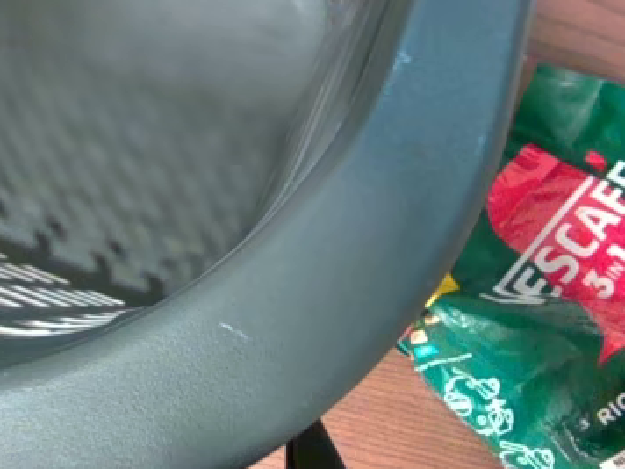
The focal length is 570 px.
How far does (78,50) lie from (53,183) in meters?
0.083

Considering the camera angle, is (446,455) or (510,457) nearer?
(510,457)

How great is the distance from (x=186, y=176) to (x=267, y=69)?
0.079m

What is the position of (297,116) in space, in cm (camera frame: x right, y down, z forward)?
(-0.9, -6.6, 32.6)

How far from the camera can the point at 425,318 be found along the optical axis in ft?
0.976

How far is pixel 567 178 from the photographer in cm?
34.0

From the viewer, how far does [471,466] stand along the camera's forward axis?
1.096ft

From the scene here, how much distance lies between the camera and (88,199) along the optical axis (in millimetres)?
307

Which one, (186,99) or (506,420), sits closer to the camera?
(506,420)

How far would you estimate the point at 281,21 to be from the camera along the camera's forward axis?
34.0 cm

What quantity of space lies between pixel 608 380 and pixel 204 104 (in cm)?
24.9

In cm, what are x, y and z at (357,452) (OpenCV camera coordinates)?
(2.5, 12.5, 32.8)

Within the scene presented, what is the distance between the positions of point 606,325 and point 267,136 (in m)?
0.195

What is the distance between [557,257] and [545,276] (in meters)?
0.013

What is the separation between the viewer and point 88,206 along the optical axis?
307 mm

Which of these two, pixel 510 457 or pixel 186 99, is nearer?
pixel 510 457

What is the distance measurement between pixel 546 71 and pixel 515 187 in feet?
0.223

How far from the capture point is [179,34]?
33.4 cm

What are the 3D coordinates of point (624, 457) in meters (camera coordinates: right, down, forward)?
(0.139, 0.100, 0.267)

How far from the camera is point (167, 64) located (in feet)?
1.081

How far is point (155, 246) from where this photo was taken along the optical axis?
0.304 metres
